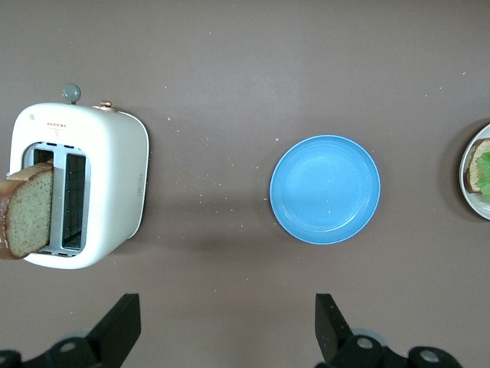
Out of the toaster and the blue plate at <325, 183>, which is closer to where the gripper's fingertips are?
The toaster
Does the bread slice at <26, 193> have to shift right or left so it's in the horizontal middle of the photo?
Right
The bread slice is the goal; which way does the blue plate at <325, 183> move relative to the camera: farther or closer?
Closer
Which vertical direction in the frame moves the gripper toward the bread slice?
Up
